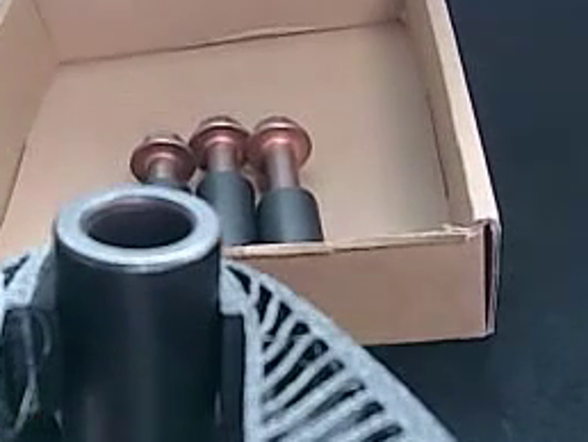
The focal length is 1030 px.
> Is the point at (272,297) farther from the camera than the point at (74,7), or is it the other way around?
The point at (74,7)
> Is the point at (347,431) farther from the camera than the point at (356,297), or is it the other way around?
The point at (356,297)
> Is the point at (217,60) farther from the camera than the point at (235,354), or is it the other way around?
The point at (217,60)
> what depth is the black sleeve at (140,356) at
About 12.1 cm
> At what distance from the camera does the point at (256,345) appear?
About 11.8 cm
